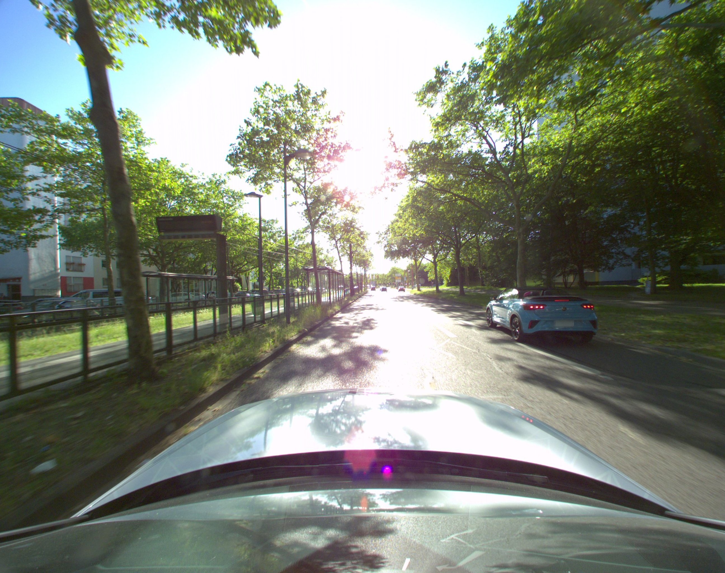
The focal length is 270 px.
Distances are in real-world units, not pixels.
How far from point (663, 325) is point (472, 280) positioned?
2289 inches

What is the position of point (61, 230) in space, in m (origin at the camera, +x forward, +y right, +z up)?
(23.18, -26.15, 4.61)

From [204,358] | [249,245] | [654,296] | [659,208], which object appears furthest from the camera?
[249,245]

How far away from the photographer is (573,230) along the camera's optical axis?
23.4 m

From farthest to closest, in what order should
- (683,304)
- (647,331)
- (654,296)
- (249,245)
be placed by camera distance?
(249,245)
(654,296)
(683,304)
(647,331)

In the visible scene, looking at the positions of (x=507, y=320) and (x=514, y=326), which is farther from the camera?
(x=507, y=320)

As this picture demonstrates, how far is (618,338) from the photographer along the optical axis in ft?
23.7

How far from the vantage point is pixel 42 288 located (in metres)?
29.3

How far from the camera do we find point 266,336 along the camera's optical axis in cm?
715

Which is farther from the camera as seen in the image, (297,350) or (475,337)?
(475,337)

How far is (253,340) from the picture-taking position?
618cm

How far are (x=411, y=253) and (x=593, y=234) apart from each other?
32343mm

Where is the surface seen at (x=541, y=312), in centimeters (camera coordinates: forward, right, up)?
(656, 420, -65)

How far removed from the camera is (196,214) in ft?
23.9

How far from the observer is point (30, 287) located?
28.1 metres

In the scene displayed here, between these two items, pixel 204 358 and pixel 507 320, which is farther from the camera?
pixel 507 320

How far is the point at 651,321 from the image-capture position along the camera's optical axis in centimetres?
889

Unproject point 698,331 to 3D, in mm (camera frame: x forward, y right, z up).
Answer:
(6920, 8453, -1168)

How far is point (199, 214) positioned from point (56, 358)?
412cm

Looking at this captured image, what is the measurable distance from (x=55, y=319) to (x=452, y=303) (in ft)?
72.2

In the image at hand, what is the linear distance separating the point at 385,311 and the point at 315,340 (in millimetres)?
8719

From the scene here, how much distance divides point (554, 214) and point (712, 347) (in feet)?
73.1

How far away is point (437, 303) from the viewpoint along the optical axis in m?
23.0
